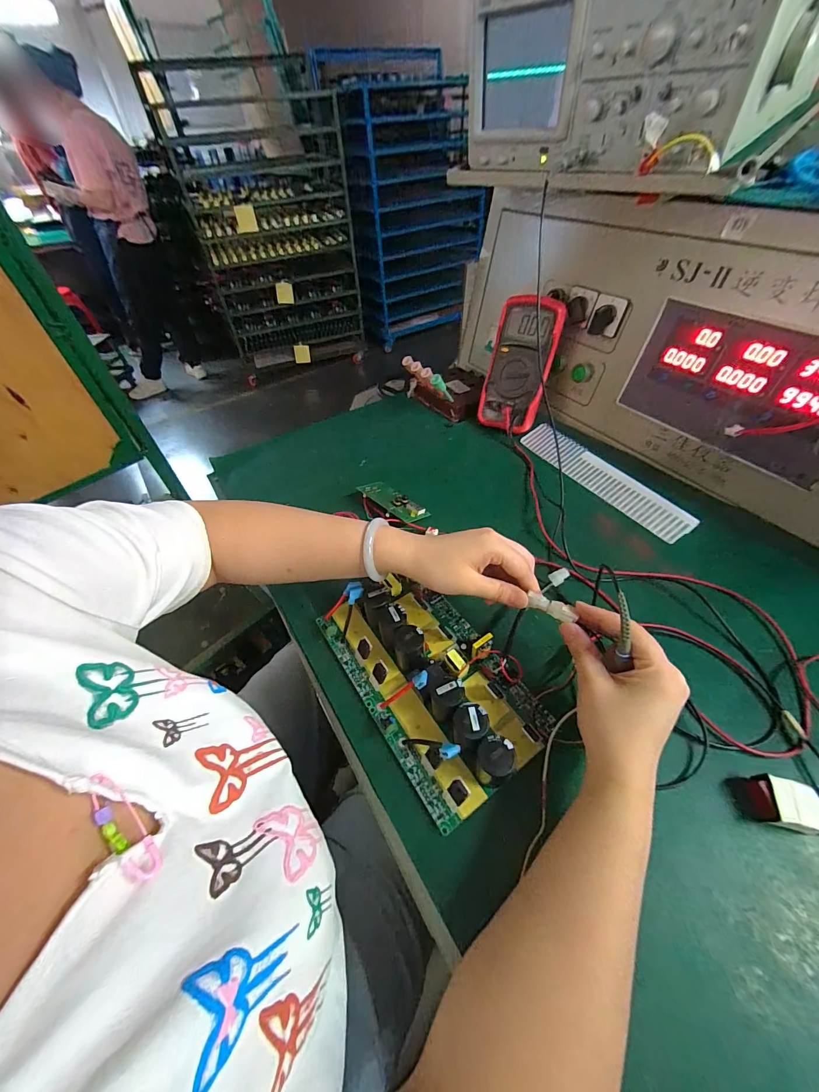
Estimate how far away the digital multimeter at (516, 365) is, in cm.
61.4
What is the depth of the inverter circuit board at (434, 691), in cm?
37.4
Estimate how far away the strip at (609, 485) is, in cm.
56.9
